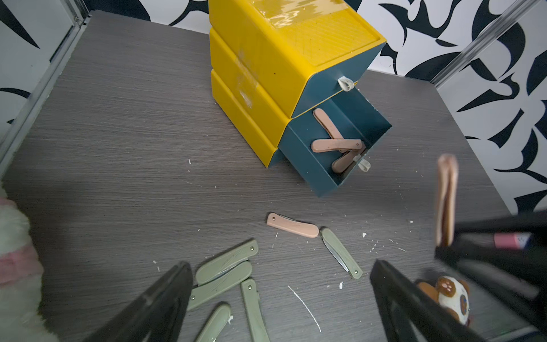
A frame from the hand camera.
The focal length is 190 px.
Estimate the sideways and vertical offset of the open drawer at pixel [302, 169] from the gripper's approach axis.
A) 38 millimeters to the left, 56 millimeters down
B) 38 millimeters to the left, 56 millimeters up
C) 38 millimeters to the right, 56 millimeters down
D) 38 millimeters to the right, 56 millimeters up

C)

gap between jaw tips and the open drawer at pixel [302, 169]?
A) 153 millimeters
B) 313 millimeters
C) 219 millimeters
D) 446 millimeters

C)

